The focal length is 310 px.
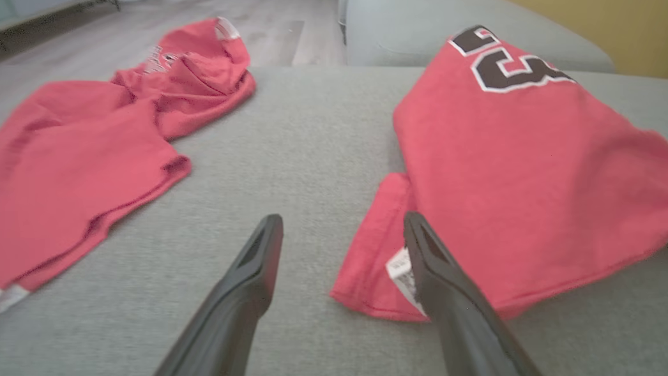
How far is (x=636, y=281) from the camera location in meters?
0.176

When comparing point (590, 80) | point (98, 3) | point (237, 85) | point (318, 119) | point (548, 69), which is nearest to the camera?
point (548, 69)

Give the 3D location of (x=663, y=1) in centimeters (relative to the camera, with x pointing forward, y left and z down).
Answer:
(59.5, -68.4, -39.0)

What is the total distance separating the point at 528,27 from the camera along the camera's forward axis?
2.427 feet

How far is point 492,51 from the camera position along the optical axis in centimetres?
22.9

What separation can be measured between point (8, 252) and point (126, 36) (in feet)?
7.416

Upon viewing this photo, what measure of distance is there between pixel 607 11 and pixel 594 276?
37.22 inches

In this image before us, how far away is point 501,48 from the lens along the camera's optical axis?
0.748ft

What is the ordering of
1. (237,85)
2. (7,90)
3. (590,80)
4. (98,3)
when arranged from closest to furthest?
(237,85) → (590,80) → (7,90) → (98,3)

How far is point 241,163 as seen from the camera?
10.04 inches

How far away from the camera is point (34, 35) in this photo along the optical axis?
197.3 centimetres

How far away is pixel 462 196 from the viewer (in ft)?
0.581

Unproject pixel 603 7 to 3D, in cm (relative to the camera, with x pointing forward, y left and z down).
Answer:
(74.6, -68.0, -45.6)

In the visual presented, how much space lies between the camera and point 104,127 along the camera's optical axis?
10.56 inches

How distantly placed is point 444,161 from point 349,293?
100mm

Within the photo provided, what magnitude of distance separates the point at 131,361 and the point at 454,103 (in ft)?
0.810

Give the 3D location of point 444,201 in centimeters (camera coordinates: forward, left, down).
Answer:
(17.5, -6.2, 0.8)

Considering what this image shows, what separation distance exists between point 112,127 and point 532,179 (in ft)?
1.045

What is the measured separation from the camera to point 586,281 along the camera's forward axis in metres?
0.139

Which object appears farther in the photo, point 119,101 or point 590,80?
point 590,80

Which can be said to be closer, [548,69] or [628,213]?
[628,213]

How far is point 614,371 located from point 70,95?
479 mm

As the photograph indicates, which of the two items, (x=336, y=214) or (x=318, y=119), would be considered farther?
(x=318, y=119)
